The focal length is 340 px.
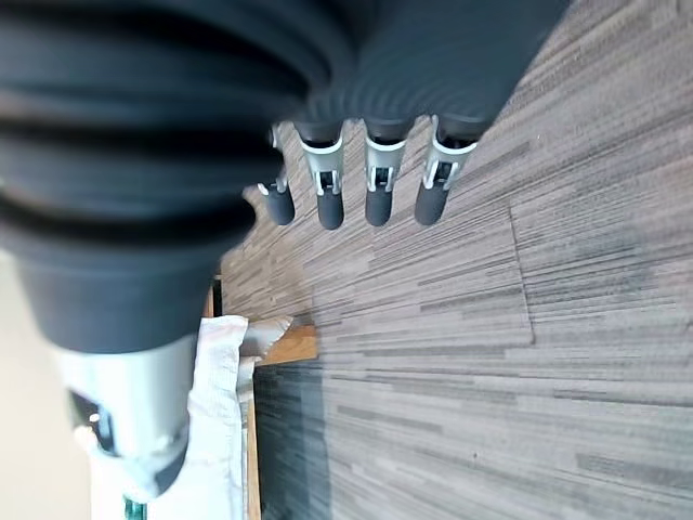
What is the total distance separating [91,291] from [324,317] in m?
1.13

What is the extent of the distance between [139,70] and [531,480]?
79.8 centimetres

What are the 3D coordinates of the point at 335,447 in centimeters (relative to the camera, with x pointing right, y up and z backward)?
(1.7, -56.8, -113.3)

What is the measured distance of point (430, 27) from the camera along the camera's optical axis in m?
0.07

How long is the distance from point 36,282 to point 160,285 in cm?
2.5

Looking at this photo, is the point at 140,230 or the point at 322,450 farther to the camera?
the point at 322,450

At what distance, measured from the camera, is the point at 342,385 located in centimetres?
110.2

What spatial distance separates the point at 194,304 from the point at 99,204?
0.04 metres

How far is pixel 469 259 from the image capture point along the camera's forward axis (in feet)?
2.39

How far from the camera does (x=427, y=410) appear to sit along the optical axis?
816 mm

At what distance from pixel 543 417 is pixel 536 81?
0.60 metres

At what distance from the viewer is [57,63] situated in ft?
0.16

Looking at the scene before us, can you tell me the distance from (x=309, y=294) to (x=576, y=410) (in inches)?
34.74

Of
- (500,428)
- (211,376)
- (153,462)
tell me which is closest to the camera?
(153,462)

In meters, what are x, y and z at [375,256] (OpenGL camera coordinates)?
(0.130, 0.058, -0.981)

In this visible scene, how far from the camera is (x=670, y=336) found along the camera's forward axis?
0.47m

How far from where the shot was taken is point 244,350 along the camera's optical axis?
1.10 meters

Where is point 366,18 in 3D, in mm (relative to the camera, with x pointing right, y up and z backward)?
(7, 50, -67)

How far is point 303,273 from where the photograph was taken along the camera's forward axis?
1329 millimetres

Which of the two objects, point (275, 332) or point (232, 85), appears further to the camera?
point (275, 332)

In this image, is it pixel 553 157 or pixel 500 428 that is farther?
pixel 500 428

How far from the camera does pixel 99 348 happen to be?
91 mm

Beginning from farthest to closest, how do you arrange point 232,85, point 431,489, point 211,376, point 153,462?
point 211,376
point 431,489
point 153,462
point 232,85
